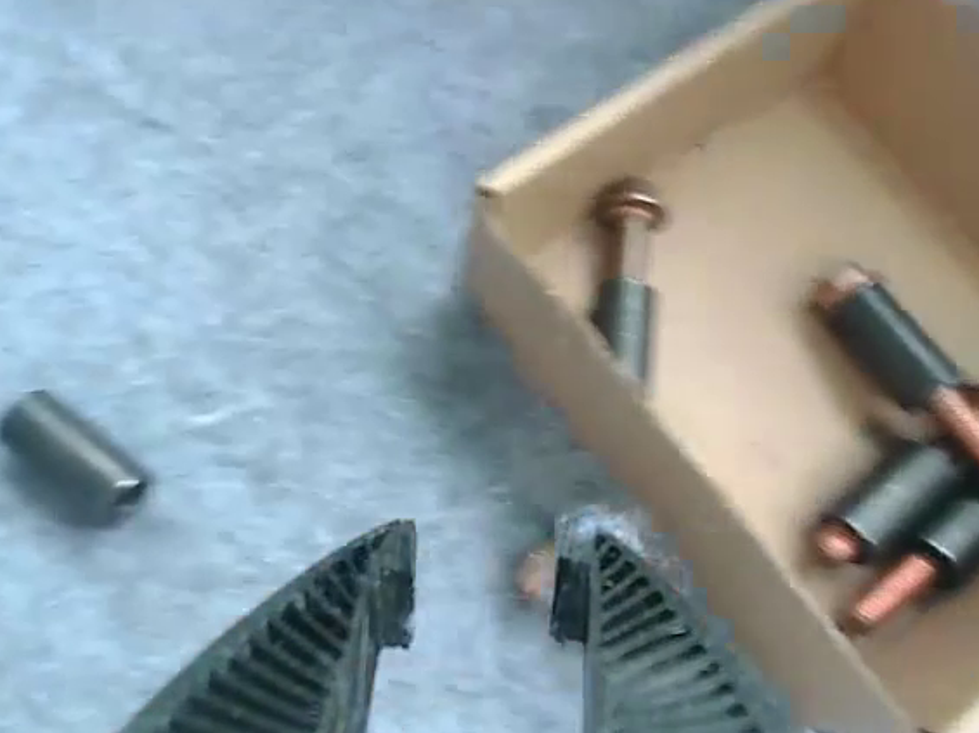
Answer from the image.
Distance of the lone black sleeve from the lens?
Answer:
roughly 18.5 centimeters
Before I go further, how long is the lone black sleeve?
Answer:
roughly 3.7 centimeters
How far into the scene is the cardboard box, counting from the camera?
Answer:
roughly 18.0 centimeters
